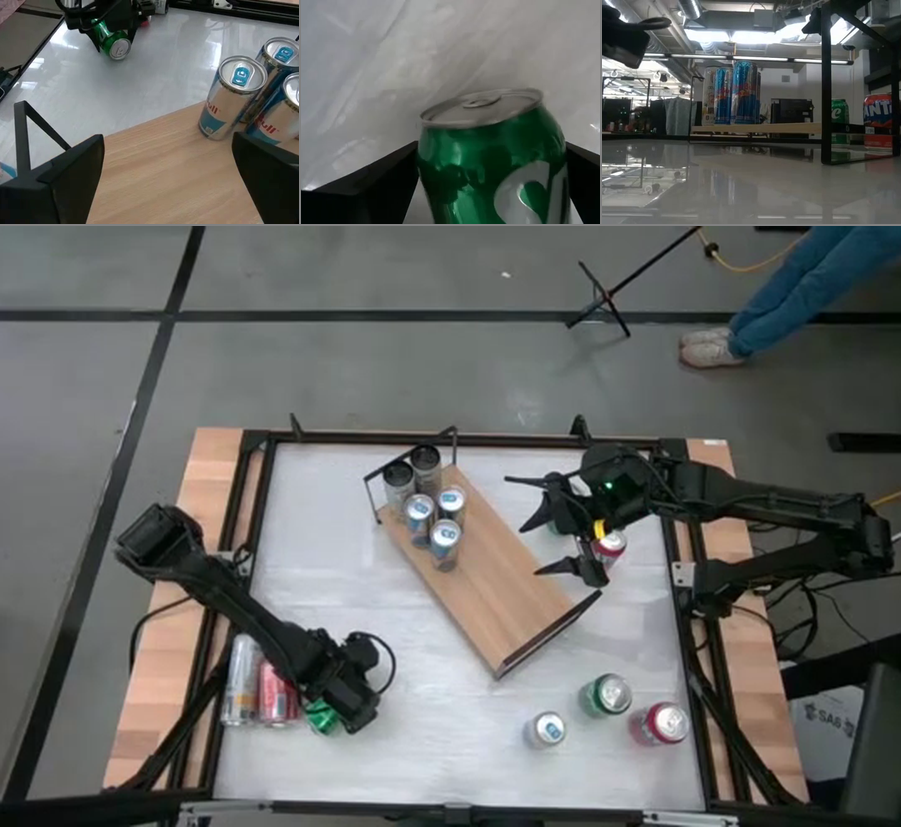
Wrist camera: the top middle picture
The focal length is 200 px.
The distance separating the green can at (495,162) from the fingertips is 1.5 in.
